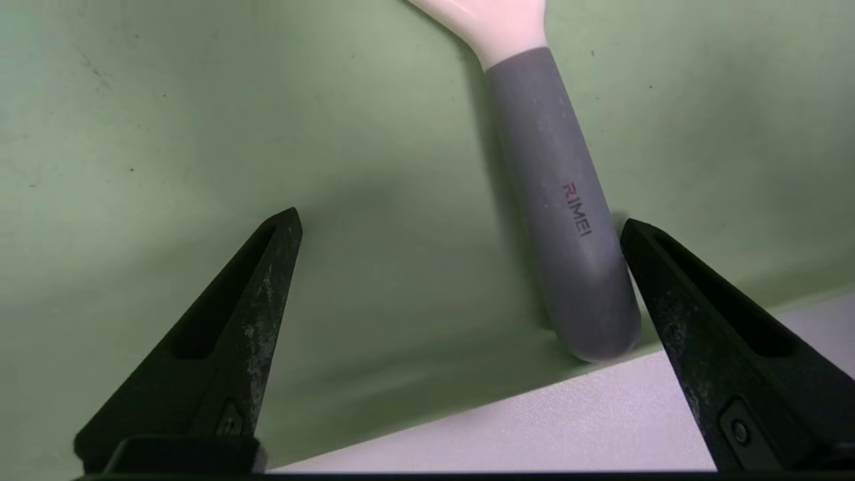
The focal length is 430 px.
Tell me how wide the grey tube @ (586, 284) is. Use cm.
1.9 centimeters
Give the depth of the grey tube @ (586, 284) relative to the camera. Use cm.
10.6 centimeters
How far does the grey tube @ (586, 284) extend at its longest? Use cm.
8.0 centimeters
